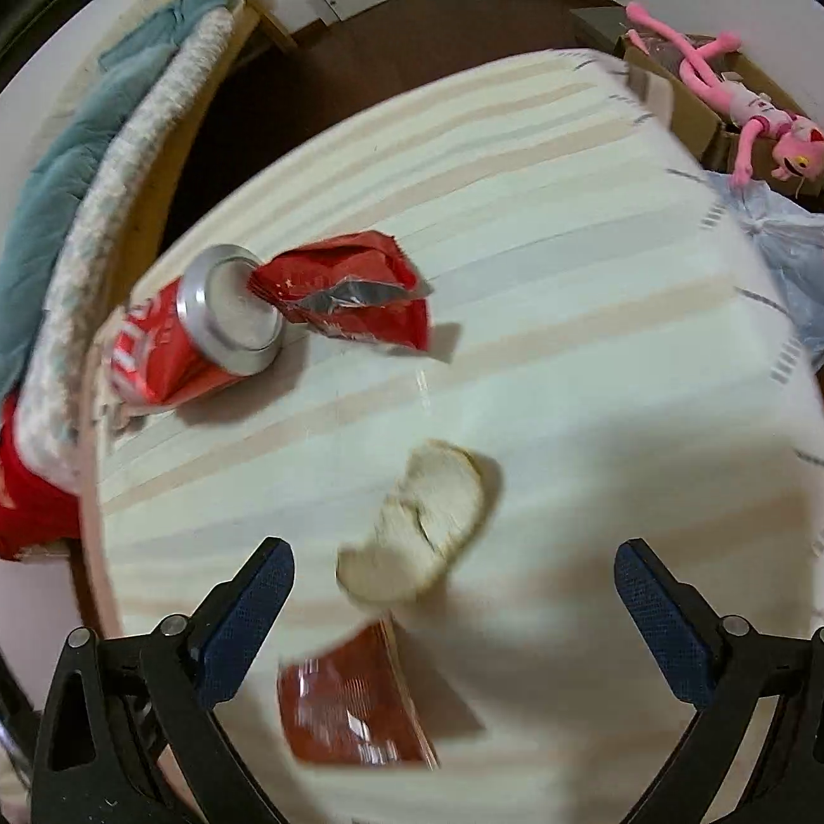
Is the pale peel-like scrap at x=424, y=520 broader than 8 cm?
a) No
b) Yes

a

To reach the small red sachet at x=355, y=703 in this image, which way should the pale peel-like scrap at x=424, y=520 go vertically?
a) up
b) down

b

vertically in the picture, does the red soda can at x=184, y=343 go down or up to reach the pale peel-like scrap at x=424, y=520?
a) down
b) up

a

Given that the red soda can at x=184, y=343 won't move, must the torn red wrapper at x=348, y=291 go left or right to reach it?
a) left
b) right

a

